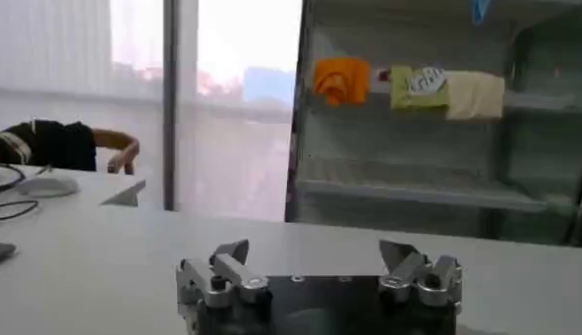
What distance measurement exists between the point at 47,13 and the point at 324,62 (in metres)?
1.59

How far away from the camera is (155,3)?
1658 mm

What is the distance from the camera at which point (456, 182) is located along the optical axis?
1292 mm

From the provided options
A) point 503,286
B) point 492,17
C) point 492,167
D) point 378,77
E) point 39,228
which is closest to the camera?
point 503,286

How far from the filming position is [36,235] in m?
0.49

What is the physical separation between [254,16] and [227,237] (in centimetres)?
138.7

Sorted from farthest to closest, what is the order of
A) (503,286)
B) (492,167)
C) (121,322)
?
(492,167), (503,286), (121,322)

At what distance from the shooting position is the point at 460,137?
57.60 inches

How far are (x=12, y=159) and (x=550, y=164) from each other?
7.173 feet

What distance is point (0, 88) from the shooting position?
1.80 metres

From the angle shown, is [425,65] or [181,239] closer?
[181,239]

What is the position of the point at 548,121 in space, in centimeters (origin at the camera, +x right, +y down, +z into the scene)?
(101.9, -18.3, 125.7)

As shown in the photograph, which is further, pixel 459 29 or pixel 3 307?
pixel 459 29

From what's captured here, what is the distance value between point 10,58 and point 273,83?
1.44 meters

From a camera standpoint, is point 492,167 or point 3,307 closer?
point 3,307

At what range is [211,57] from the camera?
168.1 cm

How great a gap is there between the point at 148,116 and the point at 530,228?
186.0 cm

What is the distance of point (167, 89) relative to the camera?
171.9cm

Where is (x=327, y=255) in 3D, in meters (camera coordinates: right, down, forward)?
(0.058, 0.138, 0.506)

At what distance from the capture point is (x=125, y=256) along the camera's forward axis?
0.45m

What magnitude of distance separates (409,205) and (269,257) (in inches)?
46.36

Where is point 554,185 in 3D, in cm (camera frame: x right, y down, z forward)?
(98.8, 6.6, 118.8)

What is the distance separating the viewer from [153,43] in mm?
1700
